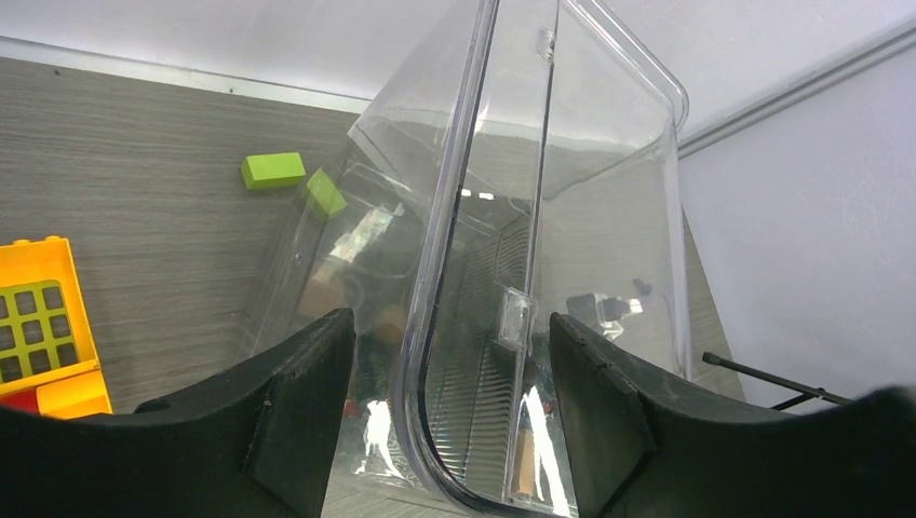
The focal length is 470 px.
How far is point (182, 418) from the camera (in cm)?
6.1
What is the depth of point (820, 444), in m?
0.04
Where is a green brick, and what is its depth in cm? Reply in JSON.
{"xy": [271, 172], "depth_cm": 43.3}
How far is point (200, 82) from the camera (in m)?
0.44
